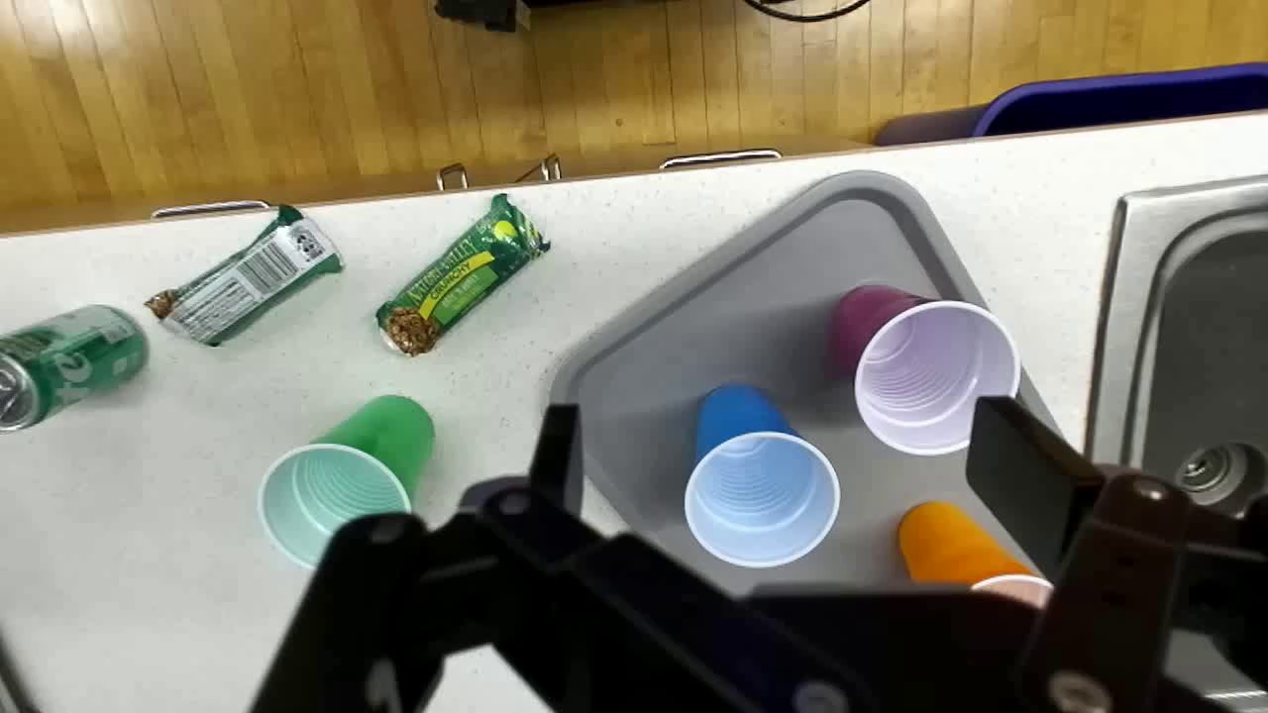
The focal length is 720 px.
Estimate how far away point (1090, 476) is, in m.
0.123
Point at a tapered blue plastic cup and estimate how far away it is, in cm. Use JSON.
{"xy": [764, 488], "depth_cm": 49.9}
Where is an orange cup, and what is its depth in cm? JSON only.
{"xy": [953, 553], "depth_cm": 49.5}
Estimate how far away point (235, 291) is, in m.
0.489
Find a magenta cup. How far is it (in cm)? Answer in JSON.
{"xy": [926, 350], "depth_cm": 49.3}
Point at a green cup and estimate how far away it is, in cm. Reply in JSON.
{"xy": [345, 478], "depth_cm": 51.2}
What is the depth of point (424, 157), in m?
1.322
